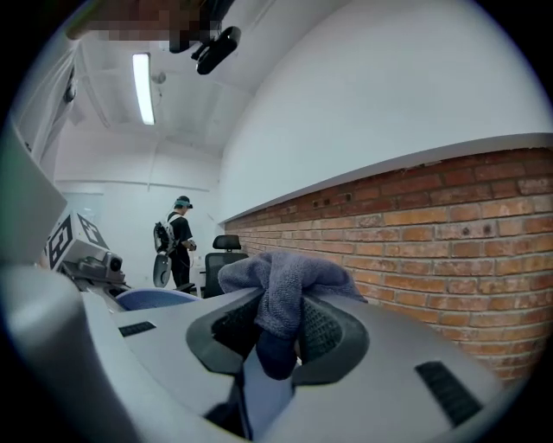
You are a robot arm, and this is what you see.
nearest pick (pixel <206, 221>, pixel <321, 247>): pixel <321, 247>
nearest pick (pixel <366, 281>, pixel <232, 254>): pixel <366, 281>
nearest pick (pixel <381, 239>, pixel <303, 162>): pixel <381, 239>
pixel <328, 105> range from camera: 46.6 cm
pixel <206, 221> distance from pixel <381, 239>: 296.9 cm
